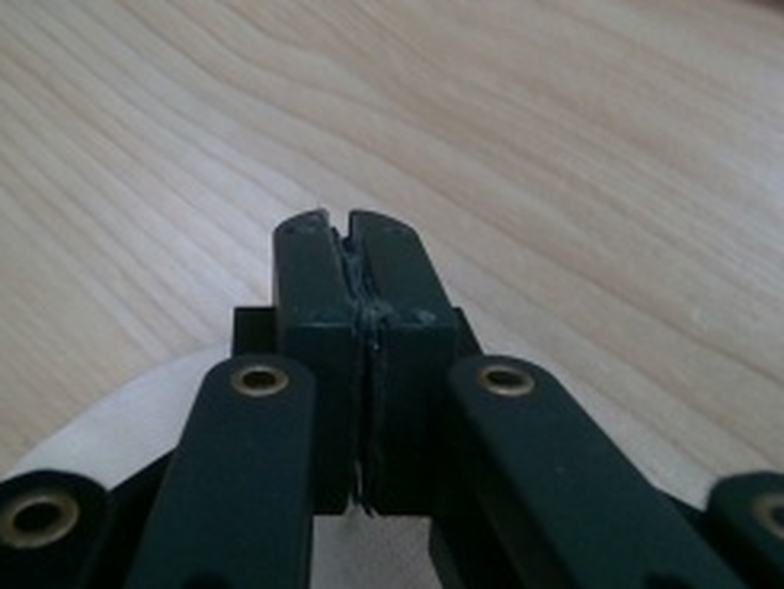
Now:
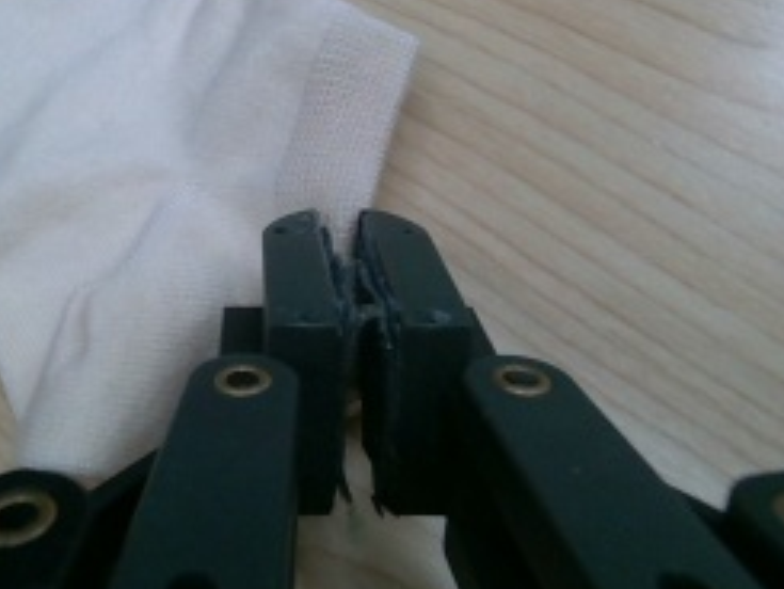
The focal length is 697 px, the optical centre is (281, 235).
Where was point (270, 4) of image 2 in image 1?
hidden
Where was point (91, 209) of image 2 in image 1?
out of view
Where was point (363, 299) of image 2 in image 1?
on the gripper
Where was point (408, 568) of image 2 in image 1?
moved
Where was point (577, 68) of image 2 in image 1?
hidden
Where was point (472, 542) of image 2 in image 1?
on the gripper
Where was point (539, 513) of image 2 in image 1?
on the gripper
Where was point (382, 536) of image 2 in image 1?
moved
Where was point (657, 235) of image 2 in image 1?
out of view
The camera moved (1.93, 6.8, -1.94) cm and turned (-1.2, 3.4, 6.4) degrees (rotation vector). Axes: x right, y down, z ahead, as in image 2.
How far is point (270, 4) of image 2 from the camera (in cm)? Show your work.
Match in image 1: hidden, so can't triangulate
Depth ~ 12.9 cm
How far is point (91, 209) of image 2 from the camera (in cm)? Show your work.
Match in image 1: out of view, so can't triangulate
Depth ~ 10.8 cm
